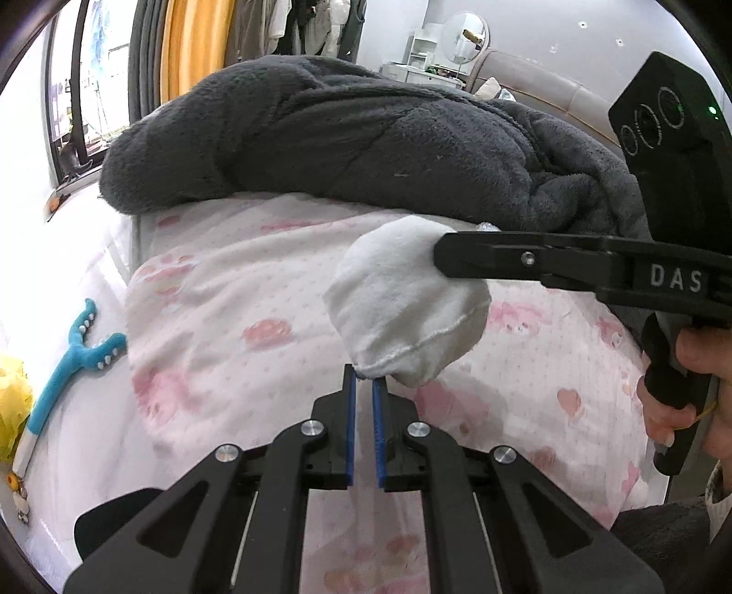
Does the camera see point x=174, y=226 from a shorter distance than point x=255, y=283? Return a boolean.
False
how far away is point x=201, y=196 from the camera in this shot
It's 24.1 centimeters away.
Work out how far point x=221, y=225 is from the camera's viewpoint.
I'd estimate 22.7 centimeters.
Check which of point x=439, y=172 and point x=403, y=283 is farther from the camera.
It would be point x=439, y=172.
